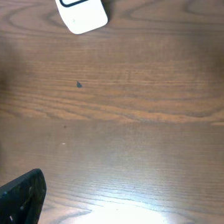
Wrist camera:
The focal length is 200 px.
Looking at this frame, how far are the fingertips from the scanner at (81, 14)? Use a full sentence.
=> The distance from the fingertips to the scanner at (81, 14) is 41.4 cm.
